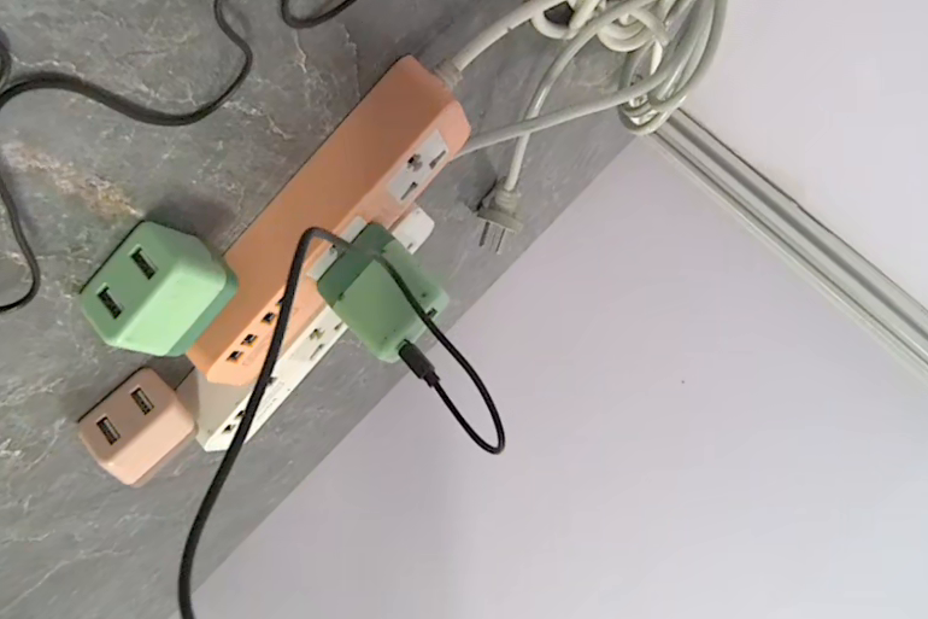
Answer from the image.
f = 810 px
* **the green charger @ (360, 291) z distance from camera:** 36 cm
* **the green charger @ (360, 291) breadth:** 5 cm
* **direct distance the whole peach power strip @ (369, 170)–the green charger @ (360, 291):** 5 cm
